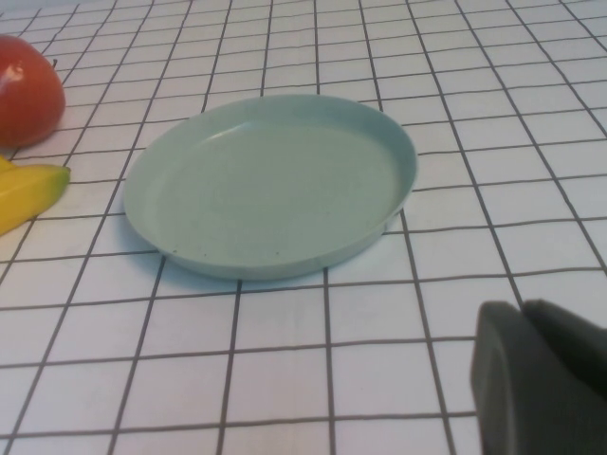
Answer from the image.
So is point (99, 32) further from the camera than 10 in, would you say? yes
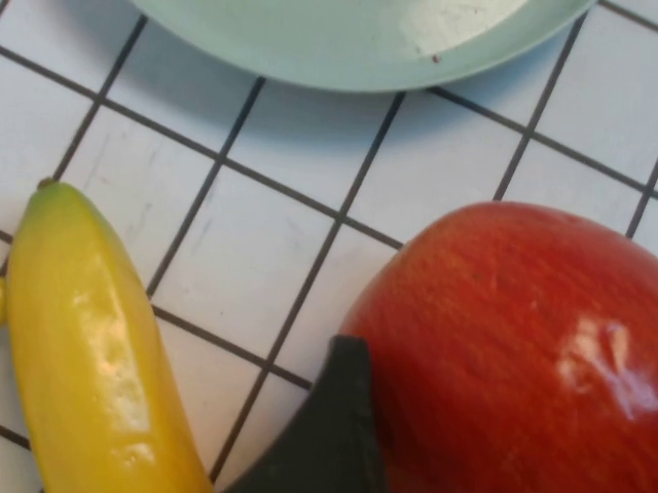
So is point (545, 377) further from the camera than 2 in, would you say? yes
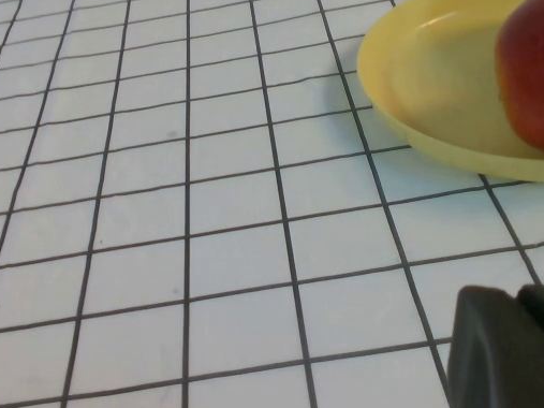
So is point (411, 19) further from the camera than 10 in, would you say? yes
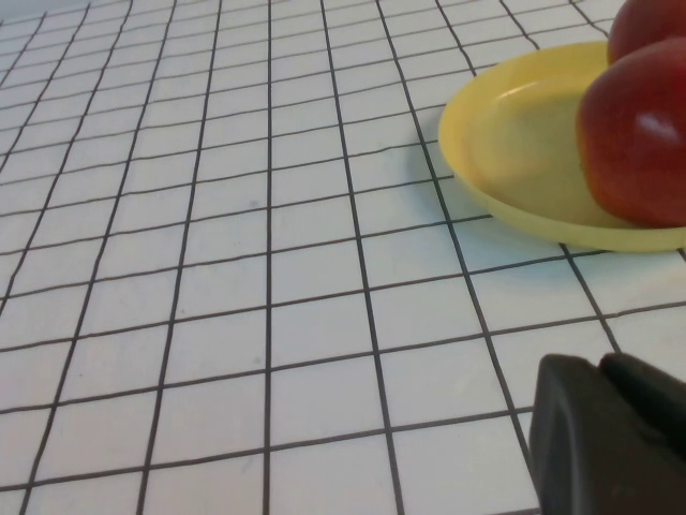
So is point (56, 268) further from the camera than 6 in, would you say? yes
